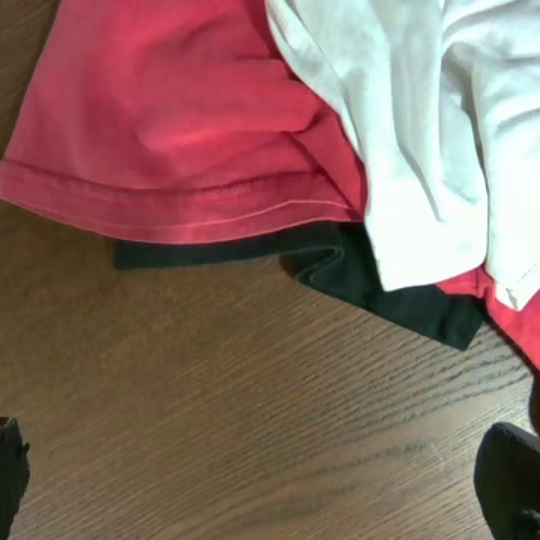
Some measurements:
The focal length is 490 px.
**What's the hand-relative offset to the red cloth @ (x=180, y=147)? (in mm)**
29mm left, 34mm up and 126mm forward.

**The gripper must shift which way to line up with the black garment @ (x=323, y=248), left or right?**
Right.

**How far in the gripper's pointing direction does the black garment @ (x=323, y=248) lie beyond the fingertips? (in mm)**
103mm.

